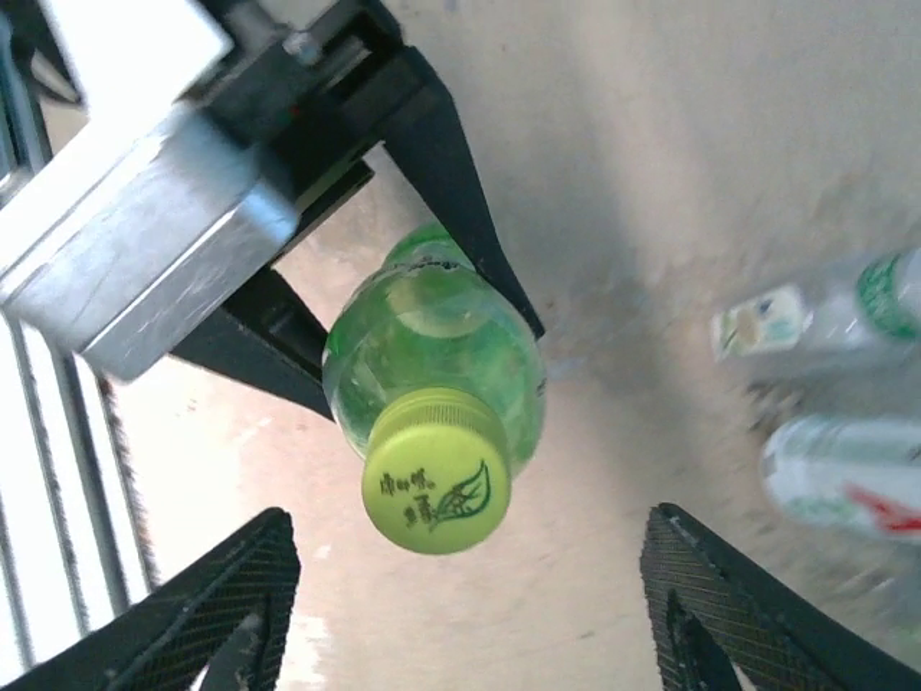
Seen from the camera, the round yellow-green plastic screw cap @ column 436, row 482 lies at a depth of eleven centimetres.
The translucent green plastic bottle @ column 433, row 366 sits fourteen centimetres from the camera.
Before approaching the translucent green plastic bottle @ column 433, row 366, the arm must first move one centimetre left and zero centimetres up.
